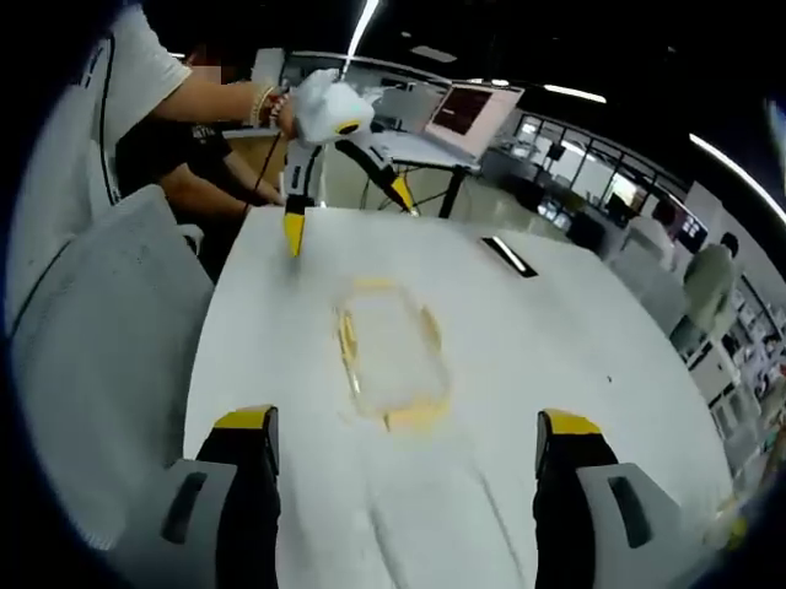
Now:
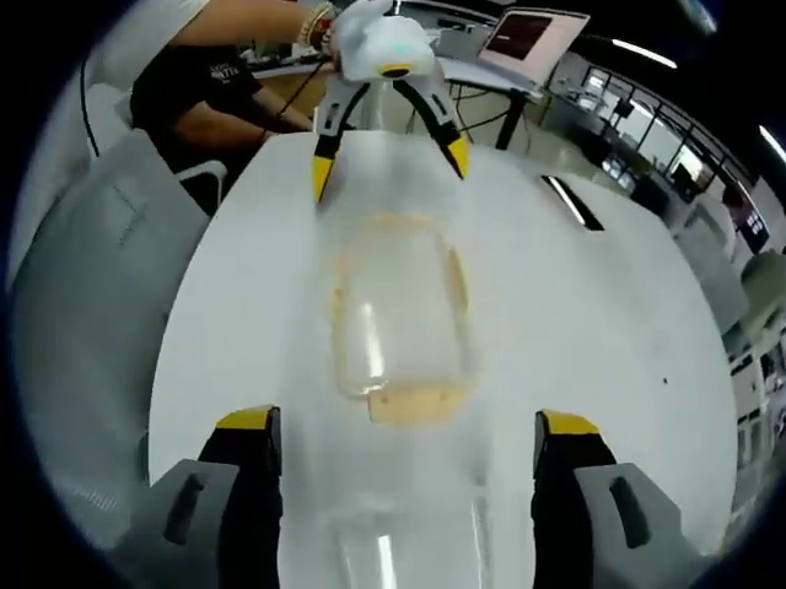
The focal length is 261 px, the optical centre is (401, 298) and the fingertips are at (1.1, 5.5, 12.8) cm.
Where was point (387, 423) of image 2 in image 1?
[393, 433]
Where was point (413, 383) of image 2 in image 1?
[407, 403]
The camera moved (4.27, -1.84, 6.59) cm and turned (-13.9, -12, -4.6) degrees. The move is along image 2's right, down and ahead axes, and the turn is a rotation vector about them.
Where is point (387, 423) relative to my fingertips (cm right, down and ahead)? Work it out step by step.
Match in image 1: (393, 433)
Lens distortion: too large to triangulate
Depth: about 16.6 cm
Right of the camera: about -1.0 cm
Down from the camera: about 8.7 cm
Offset = (right, down, depth) - fingertips = (-1.0, 8.7, 16.6) - (1.1, 5.5, 12.8) = (-2.1, 3.2, 3.8) cm
Between the fingers? no
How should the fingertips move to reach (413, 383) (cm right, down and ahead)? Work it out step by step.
Match in image 1: (407, 403)
Lens distortion: too large to triangulate
Depth: about 18.3 cm
Right of the camera: about 0.8 cm
Down from the camera: about 6.2 cm
Offset = (right, down, depth) - fingertips = (0.8, 6.2, 18.3) - (1.1, 5.5, 12.8) = (-0.3, 0.7, 5.5) cm
Between the fingers? no
